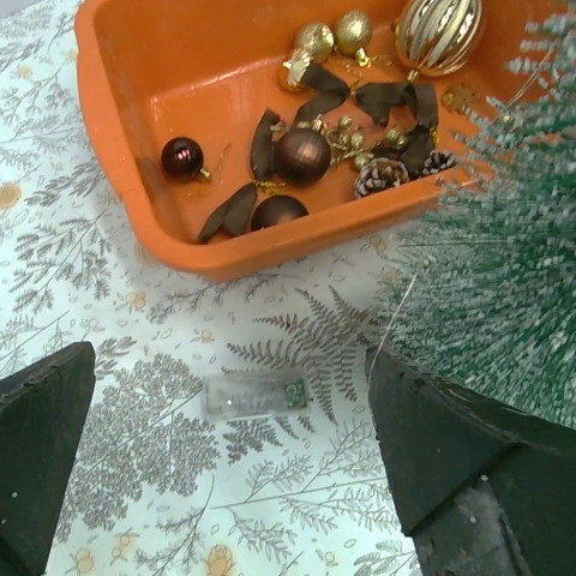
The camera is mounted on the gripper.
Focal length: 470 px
Give the distance from the end effector fingertips to the tray at pixel (209,72). Roughly is fine.
around 394 millimeters
